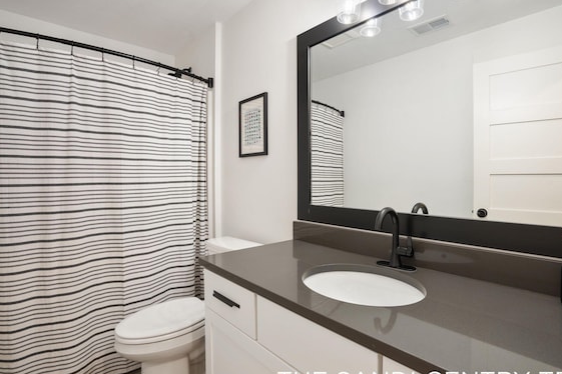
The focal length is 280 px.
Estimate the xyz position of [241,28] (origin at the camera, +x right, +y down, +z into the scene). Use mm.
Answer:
(-284, -1182, 2060)

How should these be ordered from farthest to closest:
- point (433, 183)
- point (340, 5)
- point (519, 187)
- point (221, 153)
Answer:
1. point (221, 153)
2. point (340, 5)
3. point (433, 183)
4. point (519, 187)

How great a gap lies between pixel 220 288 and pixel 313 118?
38.0 inches

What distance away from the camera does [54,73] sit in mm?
1662

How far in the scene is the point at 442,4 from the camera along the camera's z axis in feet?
3.36

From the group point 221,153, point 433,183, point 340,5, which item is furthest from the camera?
point 221,153

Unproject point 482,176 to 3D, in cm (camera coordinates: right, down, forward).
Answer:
(71, -4, 94)

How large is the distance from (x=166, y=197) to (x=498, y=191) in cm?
196

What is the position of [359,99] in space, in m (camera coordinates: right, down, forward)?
(0.38, -0.42, 1.31)

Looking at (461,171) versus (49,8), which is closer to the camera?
(461,171)

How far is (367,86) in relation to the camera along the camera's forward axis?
128 centimetres

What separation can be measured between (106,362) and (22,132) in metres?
1.47

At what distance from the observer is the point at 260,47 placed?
1883 mm

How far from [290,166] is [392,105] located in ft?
2.30

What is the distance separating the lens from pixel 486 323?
624 mm

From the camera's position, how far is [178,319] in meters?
1.53

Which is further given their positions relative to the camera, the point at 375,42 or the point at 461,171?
the point at 375,42

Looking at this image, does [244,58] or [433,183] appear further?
[244,58]

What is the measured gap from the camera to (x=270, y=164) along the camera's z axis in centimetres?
183

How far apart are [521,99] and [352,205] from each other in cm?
75

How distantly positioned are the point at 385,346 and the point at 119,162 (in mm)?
1897

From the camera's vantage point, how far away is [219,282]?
1.13 meters

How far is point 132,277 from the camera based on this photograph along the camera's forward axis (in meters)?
1.94
